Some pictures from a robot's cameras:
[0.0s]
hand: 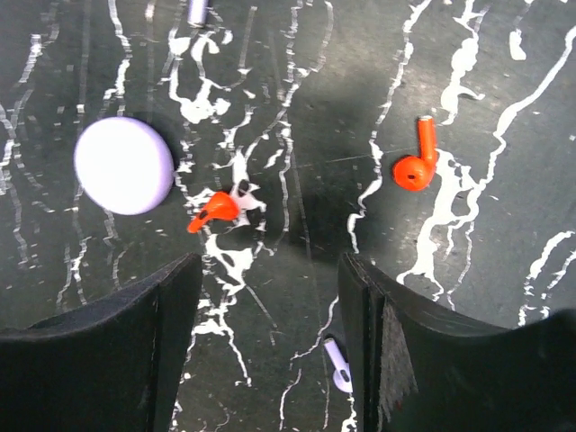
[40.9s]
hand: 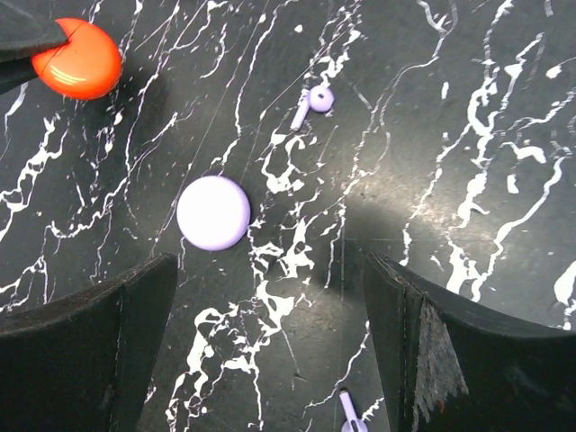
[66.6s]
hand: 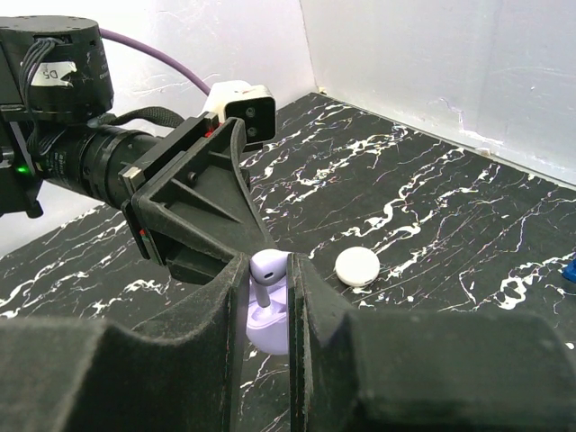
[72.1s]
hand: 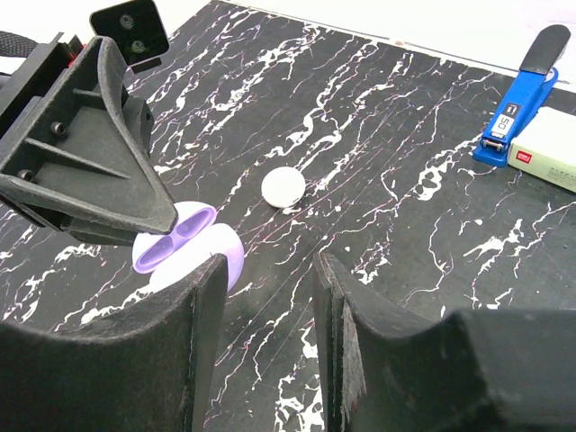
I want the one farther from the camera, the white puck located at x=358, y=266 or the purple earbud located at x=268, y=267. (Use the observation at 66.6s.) white puck
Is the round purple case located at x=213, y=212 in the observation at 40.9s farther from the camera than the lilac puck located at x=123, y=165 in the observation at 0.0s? yes
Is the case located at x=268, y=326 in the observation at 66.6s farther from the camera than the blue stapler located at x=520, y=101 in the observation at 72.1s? no
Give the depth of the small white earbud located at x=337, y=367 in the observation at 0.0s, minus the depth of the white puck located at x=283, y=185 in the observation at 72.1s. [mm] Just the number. -198
